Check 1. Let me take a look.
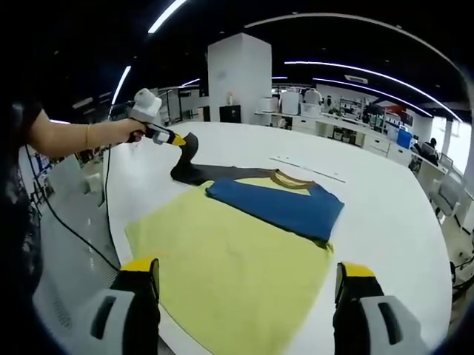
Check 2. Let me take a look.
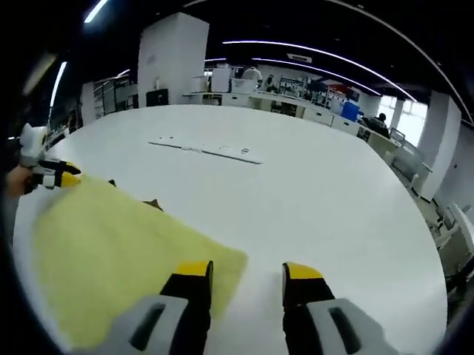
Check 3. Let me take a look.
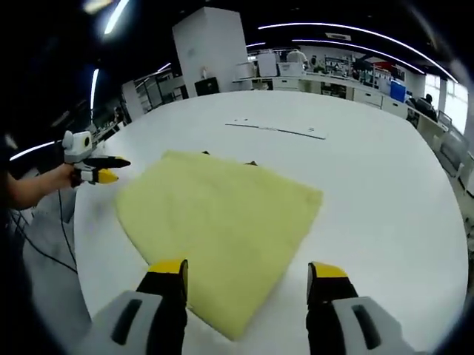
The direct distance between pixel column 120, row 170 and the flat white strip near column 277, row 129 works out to 49.9 centimeters.
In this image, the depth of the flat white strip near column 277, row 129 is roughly 37.4 centimeters.
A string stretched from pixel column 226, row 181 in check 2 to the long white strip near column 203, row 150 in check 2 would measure 11.6 centimeters.
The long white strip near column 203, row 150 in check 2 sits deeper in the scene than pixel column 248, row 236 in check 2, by 14.7 centimeters.
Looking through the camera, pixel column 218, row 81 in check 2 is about 184.0 centimeters away.
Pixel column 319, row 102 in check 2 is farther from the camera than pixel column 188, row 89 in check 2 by 234.8 centimeters.
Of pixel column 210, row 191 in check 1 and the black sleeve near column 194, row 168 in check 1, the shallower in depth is pixel column 210, row 191 in check 1.
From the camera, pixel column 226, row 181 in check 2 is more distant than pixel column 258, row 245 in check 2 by 8.0 centimeters.
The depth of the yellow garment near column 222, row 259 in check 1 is 23.1 centimeters.
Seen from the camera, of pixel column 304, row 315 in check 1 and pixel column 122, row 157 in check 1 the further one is pixel column 122, row 157 in check 1.
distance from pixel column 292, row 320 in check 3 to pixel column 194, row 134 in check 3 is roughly 49.1 centimeters
